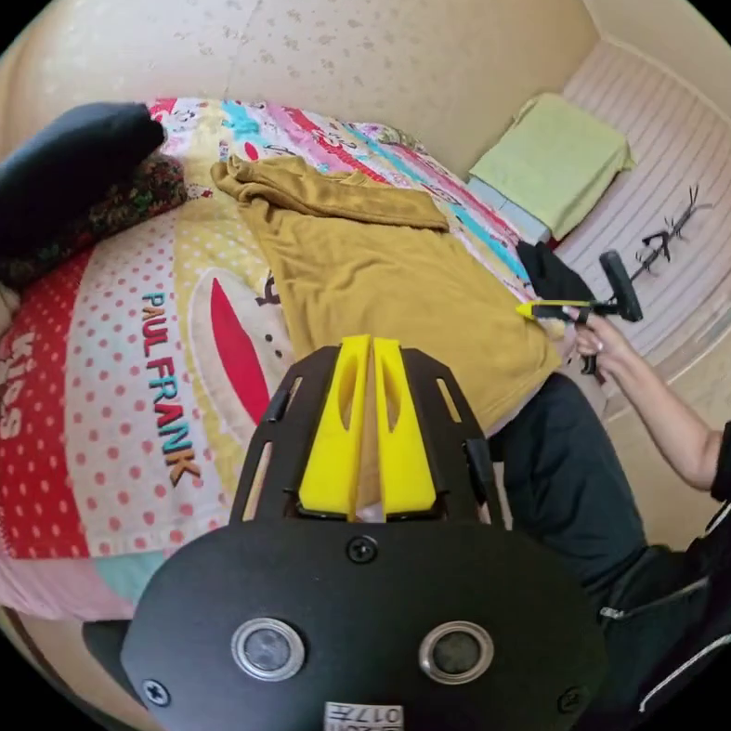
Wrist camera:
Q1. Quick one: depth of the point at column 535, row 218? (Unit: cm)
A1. 160.0 cm

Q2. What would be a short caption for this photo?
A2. Gripper above clothing on a bed

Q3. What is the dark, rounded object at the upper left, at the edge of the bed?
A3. A dark pillow or cushion

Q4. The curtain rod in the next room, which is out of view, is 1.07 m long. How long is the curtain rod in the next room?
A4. The curtain rod is 1.07 m long.

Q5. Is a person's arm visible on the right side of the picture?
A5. Yes, it is

